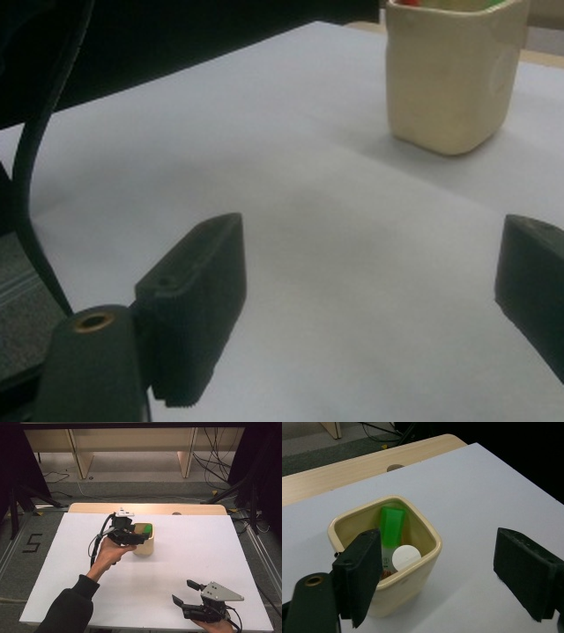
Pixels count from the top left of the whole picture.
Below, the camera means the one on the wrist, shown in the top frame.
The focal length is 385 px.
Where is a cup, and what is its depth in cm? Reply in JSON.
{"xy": [452, 74], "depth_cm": 26.8}
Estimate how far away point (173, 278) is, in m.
0.070
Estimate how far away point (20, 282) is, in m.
1.095
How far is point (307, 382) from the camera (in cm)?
18.3
